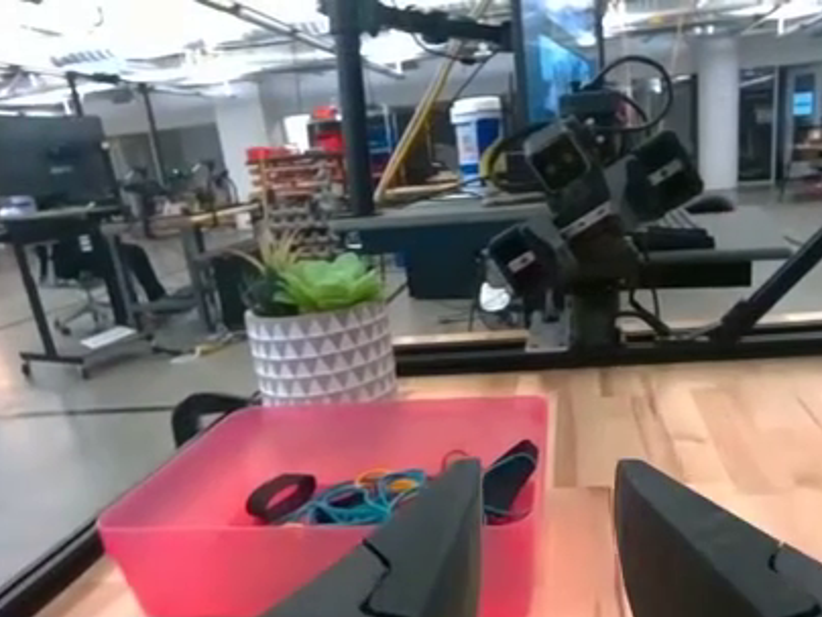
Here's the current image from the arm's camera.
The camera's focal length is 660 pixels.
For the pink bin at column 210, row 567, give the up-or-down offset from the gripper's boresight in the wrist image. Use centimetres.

down: 16.7

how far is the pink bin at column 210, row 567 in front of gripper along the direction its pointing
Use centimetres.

20.6

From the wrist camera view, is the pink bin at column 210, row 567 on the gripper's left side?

yep

